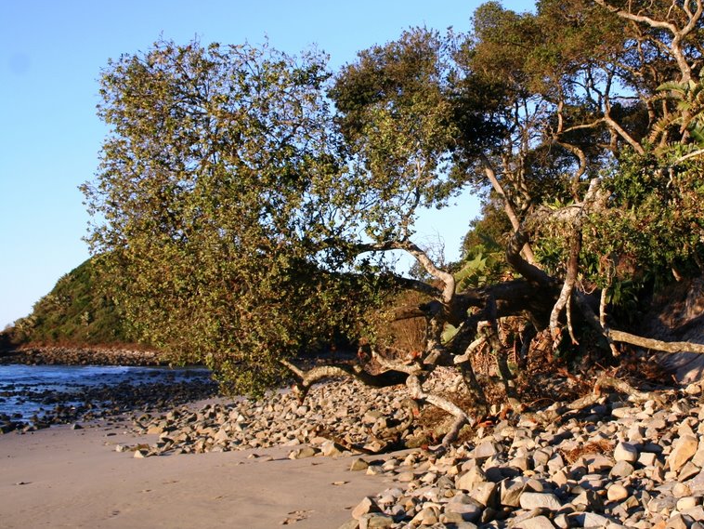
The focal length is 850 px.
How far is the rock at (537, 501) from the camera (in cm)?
745.7
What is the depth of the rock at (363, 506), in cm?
811.7
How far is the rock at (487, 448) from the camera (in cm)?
989.8
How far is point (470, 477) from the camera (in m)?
8.445
